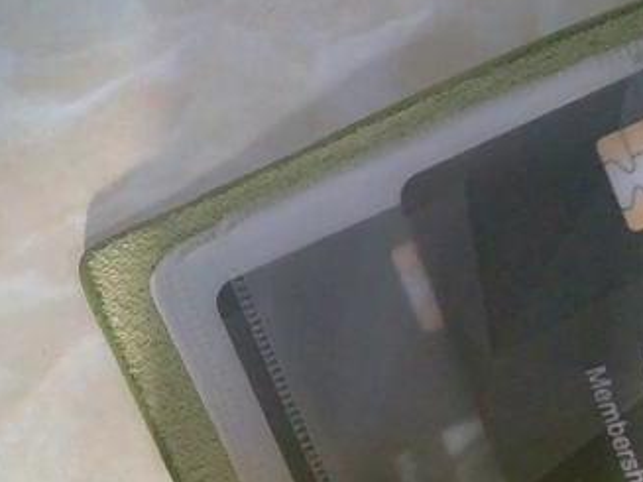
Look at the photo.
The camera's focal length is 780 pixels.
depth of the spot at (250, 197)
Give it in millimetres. Roughly 100 mm from the viewpoint.
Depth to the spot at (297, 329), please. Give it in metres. I'd estimate 0.093 m.
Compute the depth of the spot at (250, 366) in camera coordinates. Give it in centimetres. I'd say 9.5 cm.
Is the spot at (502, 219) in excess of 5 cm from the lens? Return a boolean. True
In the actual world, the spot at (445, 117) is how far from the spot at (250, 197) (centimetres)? Around 2.7 cm.
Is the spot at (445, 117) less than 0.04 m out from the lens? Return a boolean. False
